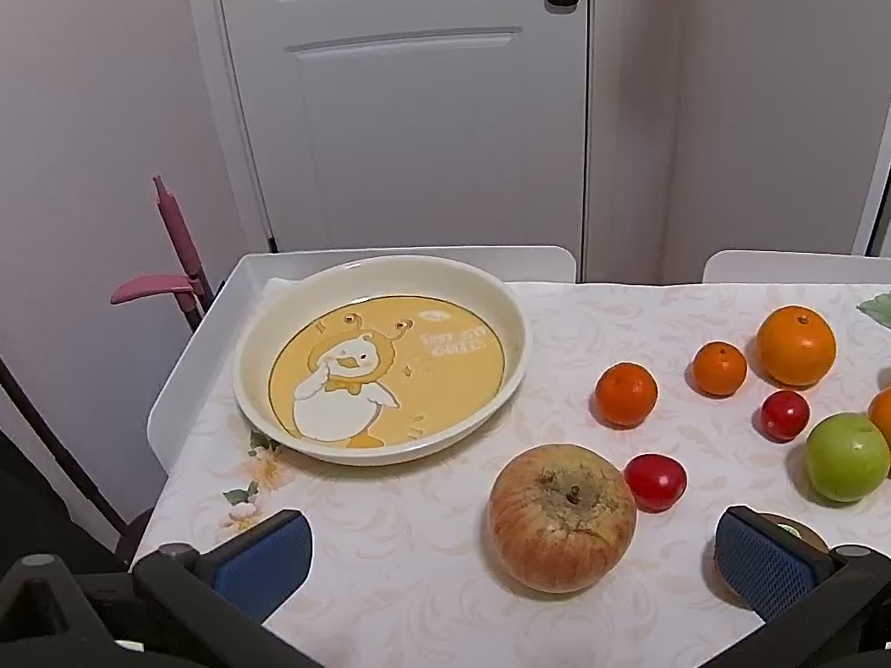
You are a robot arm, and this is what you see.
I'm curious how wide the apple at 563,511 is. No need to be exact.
approximately 7cm
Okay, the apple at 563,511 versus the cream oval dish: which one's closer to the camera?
the apple
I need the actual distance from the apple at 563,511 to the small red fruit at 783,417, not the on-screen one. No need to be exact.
approximately 18cm
